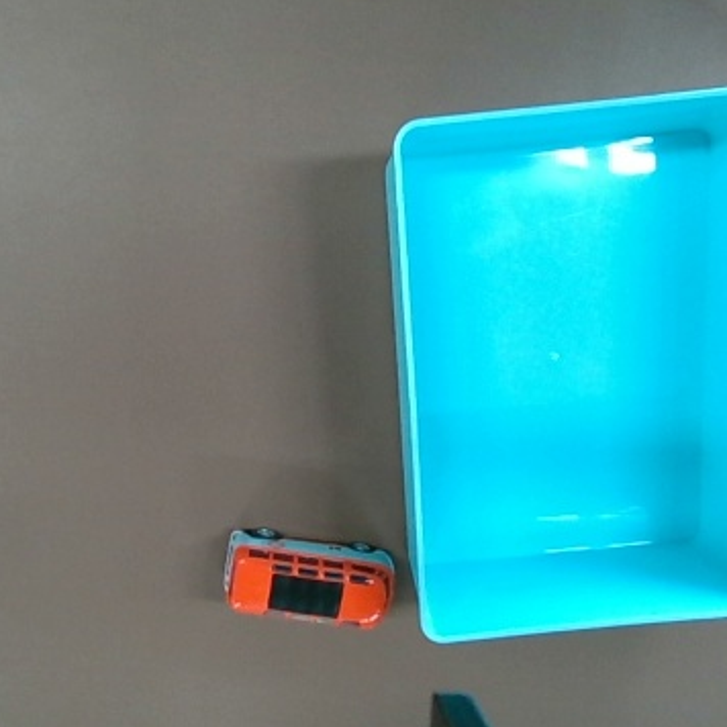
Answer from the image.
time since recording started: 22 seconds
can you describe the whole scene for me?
a bright blue plastic bin sits on a plain greyish-brown surface, partly cut off by the right edge of the photo. next to its lower left corner is a small orange toy van or bus with a black panel on its roof. a bit of something dark pokes in at the bottom edge.
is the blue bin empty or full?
it looks empty
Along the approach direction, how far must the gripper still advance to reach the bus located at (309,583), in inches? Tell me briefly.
Roughly 14.9 inches.
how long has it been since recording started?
it's been 22 seconds since recording started.
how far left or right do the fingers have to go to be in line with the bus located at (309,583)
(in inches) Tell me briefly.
Probably 2.0 inches to the right.
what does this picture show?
it shows a small orange toy vehicle beside a bright blue plastic bin on a greyish-brown surface.
